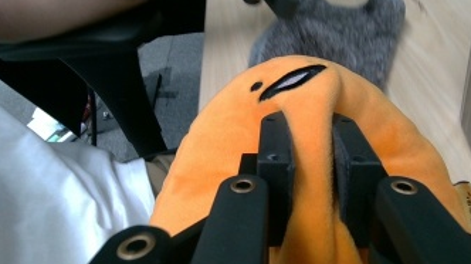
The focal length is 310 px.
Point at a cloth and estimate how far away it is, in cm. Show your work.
Location: (345, 34)
Endpoints: (275, 21), (396, 42)
Size in the image = sqrt((396 - 275)^2 + (42 - 21)^2) = 123 px
Actual size: about 12.2 cm
Distance from the camera = focal length * actual size / size in the image = 310 * 12.2 / 123 = 30.7 cm
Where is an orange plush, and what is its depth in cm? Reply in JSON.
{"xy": [298, 85], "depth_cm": 11.6}
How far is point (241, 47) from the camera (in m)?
0.379
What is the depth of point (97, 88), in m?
0.461
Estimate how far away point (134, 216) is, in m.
0.326
